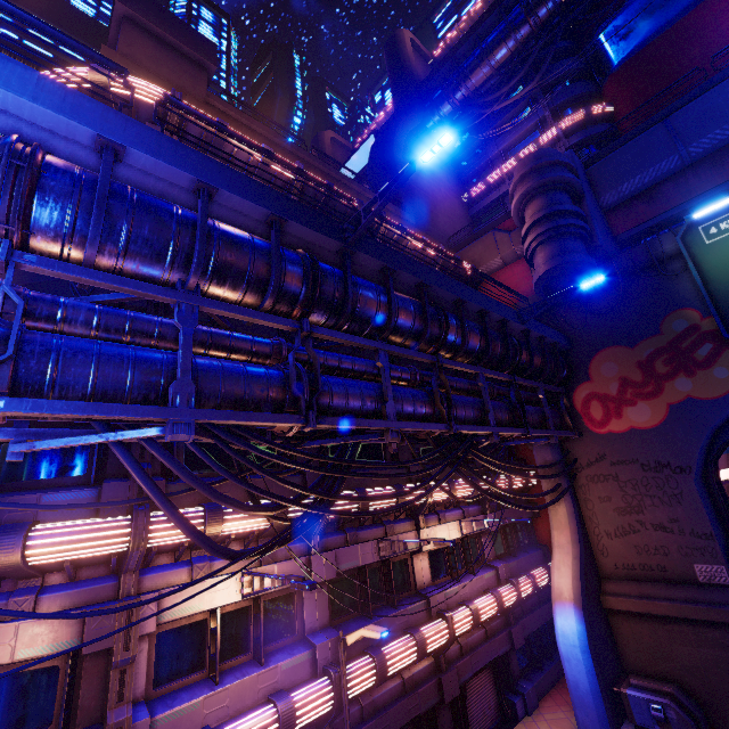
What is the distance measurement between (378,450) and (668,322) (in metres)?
13.9

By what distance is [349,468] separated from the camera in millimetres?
9109

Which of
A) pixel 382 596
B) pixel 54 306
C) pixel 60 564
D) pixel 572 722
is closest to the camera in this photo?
pixel 54 306

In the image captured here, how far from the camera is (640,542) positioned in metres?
15.7

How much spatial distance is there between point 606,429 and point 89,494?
19769 mm

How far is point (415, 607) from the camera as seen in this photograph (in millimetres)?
13039

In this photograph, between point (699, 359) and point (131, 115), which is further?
point (699, 359)

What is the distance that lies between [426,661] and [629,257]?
62.9ft

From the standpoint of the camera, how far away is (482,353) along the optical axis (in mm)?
13281

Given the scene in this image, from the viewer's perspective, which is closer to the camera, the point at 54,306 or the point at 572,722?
the point at 54,306

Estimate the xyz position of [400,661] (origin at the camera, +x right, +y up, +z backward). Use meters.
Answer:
(1.12, -9.22, -11.33)

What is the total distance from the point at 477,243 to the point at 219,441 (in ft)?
78.8

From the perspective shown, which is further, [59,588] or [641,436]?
[641,436]

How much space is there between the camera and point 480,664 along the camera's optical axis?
14.2 metres

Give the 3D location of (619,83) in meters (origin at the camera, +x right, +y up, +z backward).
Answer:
(20.23, 22.31, -28.97)

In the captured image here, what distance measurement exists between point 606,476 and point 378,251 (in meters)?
15.4

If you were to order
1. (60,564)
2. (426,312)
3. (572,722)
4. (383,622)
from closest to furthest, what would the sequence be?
(60,564) → (426,312) → (383,622) → (572,722)

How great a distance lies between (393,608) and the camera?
1267 cm

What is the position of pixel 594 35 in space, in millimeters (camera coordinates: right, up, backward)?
(19638, 28117, -31188)

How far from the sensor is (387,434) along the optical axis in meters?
9.09

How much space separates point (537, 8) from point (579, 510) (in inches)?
1470

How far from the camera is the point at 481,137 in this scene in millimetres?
37156

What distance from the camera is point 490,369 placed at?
14484 mm
